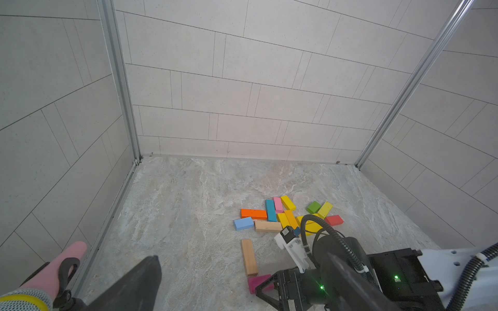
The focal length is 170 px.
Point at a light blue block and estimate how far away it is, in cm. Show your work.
Location: (244, 223)
Endpoints: (234, 225), (253, 220)
Size in pixels = sqrt((253 - 234)^2 + (225 - 220)^2) = 20 px
Actual size ≈ 6.0 cm
Distance = focal length * actual size / size in pixels = 170 * 6.0 / 20 = 51.0 cm
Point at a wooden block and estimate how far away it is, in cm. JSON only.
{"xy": [248, 251], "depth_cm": 47.2}
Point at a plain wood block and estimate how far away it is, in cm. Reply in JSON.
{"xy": [263, 226], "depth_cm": 54.0}
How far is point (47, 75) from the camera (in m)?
0.32
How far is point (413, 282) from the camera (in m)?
0.25
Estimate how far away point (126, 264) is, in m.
0.40
